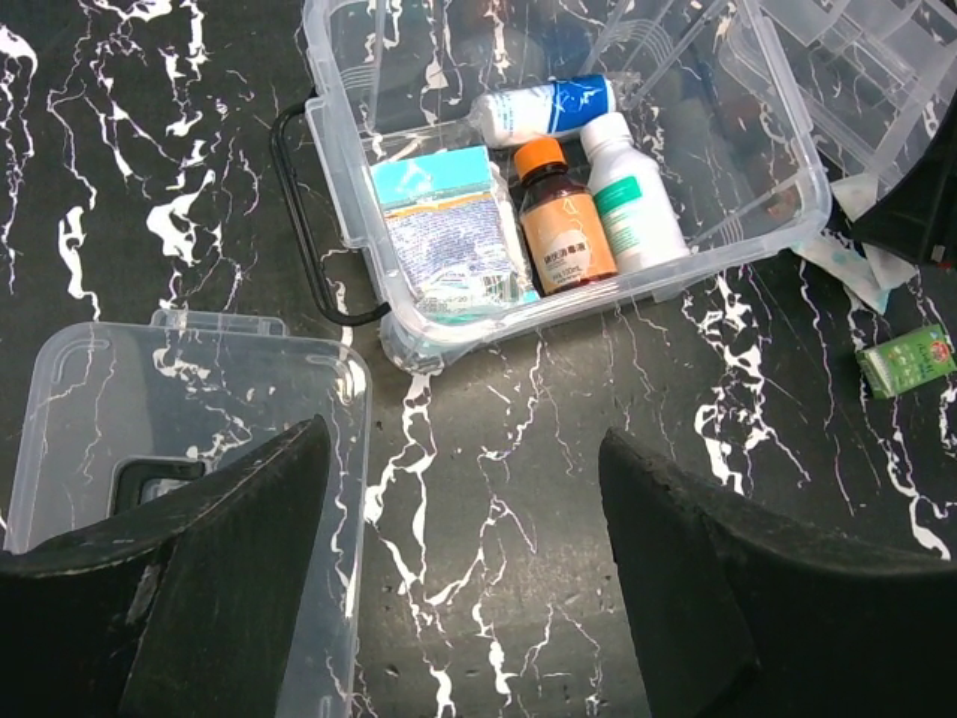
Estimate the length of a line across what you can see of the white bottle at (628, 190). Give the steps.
True size ≈ 3.9 cm
Edges: (595, 203), (660, 179)
Size in pixels = √((660 - 595)² + (203 - 179)²) = 69 px
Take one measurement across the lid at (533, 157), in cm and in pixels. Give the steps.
True size ≈ 2.8 cm
Edges: (516, 164), (561, 148)
Size in pixels = √((561 - 516)² + (164 - 148)²) = 48 px
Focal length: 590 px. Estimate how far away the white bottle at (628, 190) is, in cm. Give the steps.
Distance = focal length · true size / size in pixels = 590 · 3.9 / 69 = 33.3 cm
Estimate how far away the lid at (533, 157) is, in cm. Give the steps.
Distance = focal length · true size / size in pixels = 590 · 2.8 / 48 = 34.4 cm
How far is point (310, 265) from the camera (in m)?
0.28
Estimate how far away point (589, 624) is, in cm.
34.3
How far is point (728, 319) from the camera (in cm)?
39.1
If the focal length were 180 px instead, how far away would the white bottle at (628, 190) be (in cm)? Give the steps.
Distance = focal length · true size / size in pixels = 180 · 3.9 / 69 = 10.2 cm
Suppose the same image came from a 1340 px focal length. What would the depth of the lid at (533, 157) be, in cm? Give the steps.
Distance = focal length · true size / size in pixels = 1340 · 2.8 / 48 = 78.2 cm
